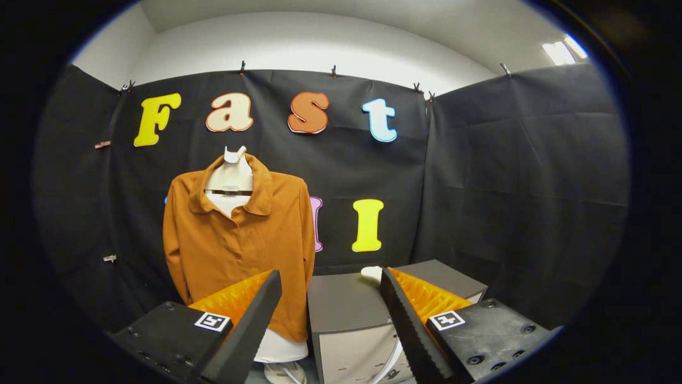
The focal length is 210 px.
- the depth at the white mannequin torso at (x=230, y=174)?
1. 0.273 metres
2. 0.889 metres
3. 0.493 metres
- 3.
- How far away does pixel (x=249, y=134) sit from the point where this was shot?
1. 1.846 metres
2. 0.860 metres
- 2.
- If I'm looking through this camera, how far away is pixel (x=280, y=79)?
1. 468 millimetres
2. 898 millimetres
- 2.
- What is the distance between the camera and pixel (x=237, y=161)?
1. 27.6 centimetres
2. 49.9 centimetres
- 2.
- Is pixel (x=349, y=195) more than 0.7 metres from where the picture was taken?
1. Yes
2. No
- 1.
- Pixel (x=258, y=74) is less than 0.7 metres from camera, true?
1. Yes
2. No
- 2.
